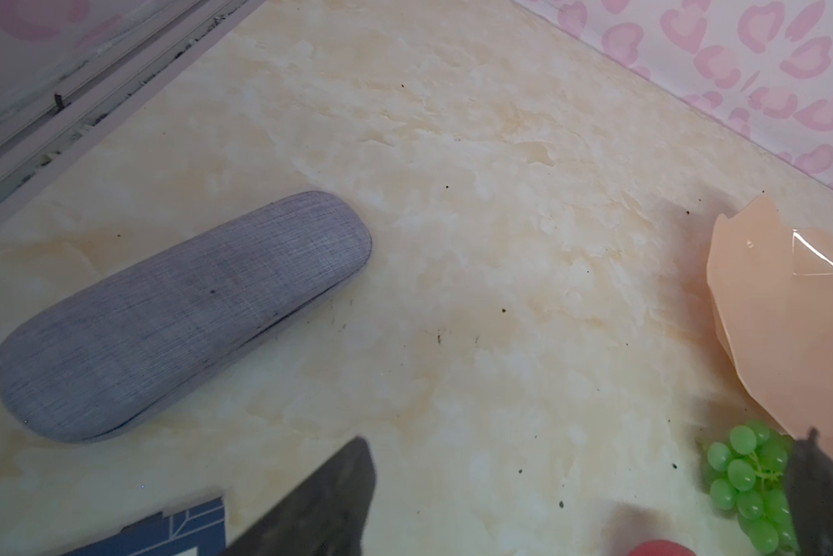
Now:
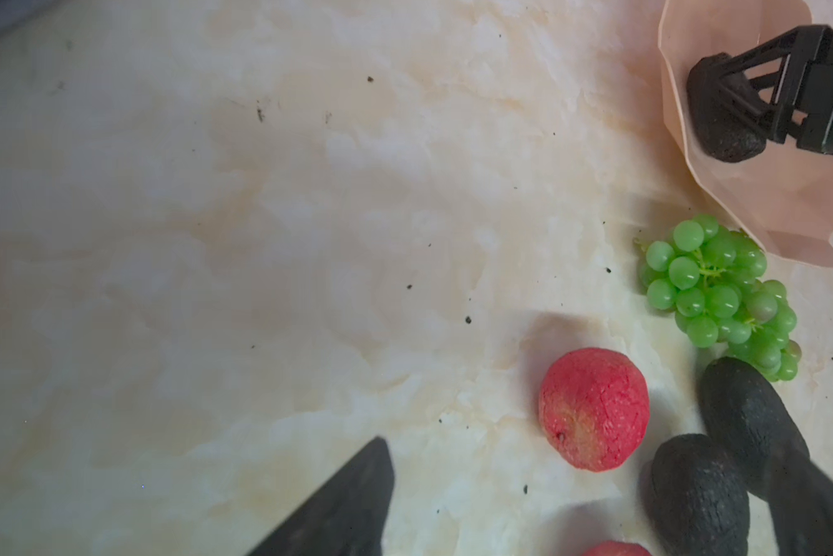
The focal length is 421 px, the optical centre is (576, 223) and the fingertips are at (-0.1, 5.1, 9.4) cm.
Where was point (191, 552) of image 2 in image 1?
out of view
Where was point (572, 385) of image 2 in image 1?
out of view
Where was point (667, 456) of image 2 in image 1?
out of view
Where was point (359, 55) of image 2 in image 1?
[498, 294]
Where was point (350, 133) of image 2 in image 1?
[489, 349]
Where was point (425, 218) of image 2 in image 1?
[533, 414]
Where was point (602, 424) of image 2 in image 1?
out of view
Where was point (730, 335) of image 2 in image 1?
[791, 542]
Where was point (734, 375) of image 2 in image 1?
out of view
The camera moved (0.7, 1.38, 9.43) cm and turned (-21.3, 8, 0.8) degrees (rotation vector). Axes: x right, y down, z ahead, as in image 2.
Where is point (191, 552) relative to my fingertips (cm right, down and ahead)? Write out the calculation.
In image 1: out of view, so can't triangulate
Depth ≈ 14.8 cm
Right of the camera ≈ -13.6 cm
Down from the camera ≈ 10.9 cm
From the fingertips = (right, down, depth) − fingertips = (-13.6, 10.9, 14.8) − (-0.1, 5.1, 9.4) = (-13.5, 5.8, 5.4) cm
Would the fingertips close on that exact spot? no
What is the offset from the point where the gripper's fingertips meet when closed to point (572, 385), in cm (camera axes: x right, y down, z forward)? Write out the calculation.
In image 1: out of view, so can't triangulate
Depth ≈ 20.3 cm
Right of the camera ≈ -0.2 cm
Down from the camera ≈ 7.3 cm
From the fingertips = (right, down, depth) − fingertips = (-0.2, 7.3, 20.3) − (-0.1, 5.1, 9.4) = (-0.1, 2.2, 10.9) cm
Would the fingertips close on that exact spot? no
